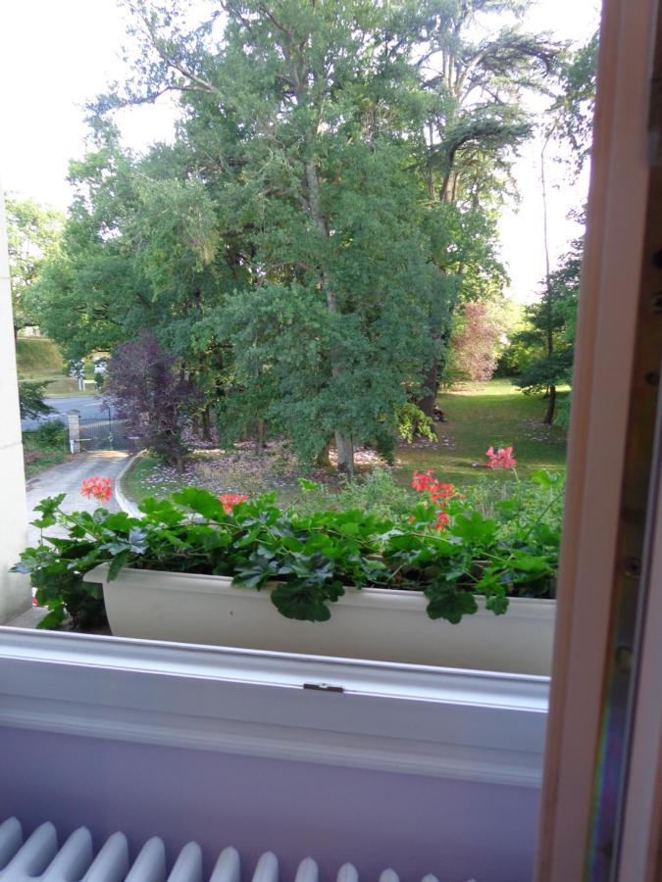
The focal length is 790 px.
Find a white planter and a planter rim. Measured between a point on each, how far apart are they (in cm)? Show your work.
White planter: pixel (340, 635), depth: about 130.8 cm
Planter rim: pixel (346, 599), depth: about 128.7 cm
Gap in the image plane: about 6.5 cm
Depth gap = 130.8 - 128.7 = 2.1 cm
Total distance = sqrt(gap in the image plane^2 + depth gap^2) = sqrt(6.5^2 + 2.1^2) = 6.8 cm
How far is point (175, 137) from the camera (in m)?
1.228
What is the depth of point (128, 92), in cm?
124.5
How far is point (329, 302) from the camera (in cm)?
125.1
